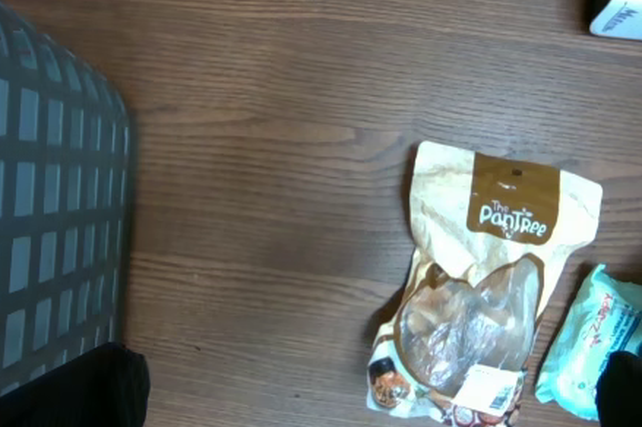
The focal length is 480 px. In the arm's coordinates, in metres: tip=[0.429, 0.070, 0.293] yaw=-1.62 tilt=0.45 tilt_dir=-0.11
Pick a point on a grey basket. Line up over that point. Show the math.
Grey basket: pixel (15, 176)
Going straight down, the gripper lands at: (354, 243)
Error right in the image ≈ -0.158 m
Error up in the image ≈ 0.044 m
Image right, in the arm's axes = (cos(yaw), sin(yaw)) = (cos(-1.62), sin(-1.62)) = (-0.049, -0.999)
Image up, in the arm's axes = (-sin(yaw), cos(yaw)) = (0.999, -0.049)
Move = error right × image right + error up × image up = -0.158 × (-0.049, -0.999) + 0.044 × (0.999, -0.049) = (0.052, 0.156) m
Goal = tip + move = (0.429, 0.070) + (0.052, 0.156) = (0.481, 0.226) m
Distance to move = √(0.052² + 0.156²) = 0.164 m
Lined up to begin with (within 0.02 m)? 0.164 ≥ 0.02, so no
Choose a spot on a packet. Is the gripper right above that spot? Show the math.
Packet: pixel (502, 211)
Going straight down, the gripper lands at: (354, 243)
Error right in the image ≈ 0.108 m
Error up in the image ≈ 0.028 m
Image right, in the arm's axes = (cos(yaw), sin(yaw)) = (cos(-1.62), sin(-1.62)) = (-0.049, -0.999)
Image up, in the arm's axes = (-sin(yaw), cos(yaw)) = (0.999, -0.049)
Move = error right × image right + error up × image up = 0.108 × (-0.049, -0.999) + 0.028 × (0.999, -0.049) = (0.023, -0.109) m
Goal = tip + move = (0.429, 0.070) + (0.023, -0.109) = (0.452, -0.039) m
Distance to move = √(0.023² + (-0.109)²) = 0.111 m
Lined up (within 0.02 m)? 0.111 ≥ 0.02, so no
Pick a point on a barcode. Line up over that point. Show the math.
Barcode: pixel (499, 405)
Going straight down, the gripper lands at: (354, 243)
Error right in the image ≈ 0.115 m
Error up in the image ≈ -0.126 m
Image right, in the arm's axes = (cos(yaw), sin(yaw)) = (cos(-1.62), sin(-1.62)) = (-0.049, -0.999)
Image up, in the arm's axes = (-sin(yaw), cos(yaw)) = (0.999, -0.049)
Move = error right × image right + error up × image up = 0.115 × (-0.049, -0.999) + (-0.126) × (0.999, -0.049) = (-0.132, -0.109) m
Goal = tip + move = (0.429, 0.070) + (-0.132, -0.109) = (0.297, -0.039) m
Distance to move = √((-0.132)² + (-0.109)²) = 0.171 m
Lined up to begin with (within 0.02 m)? 0.171 ≥ 0.02, so no
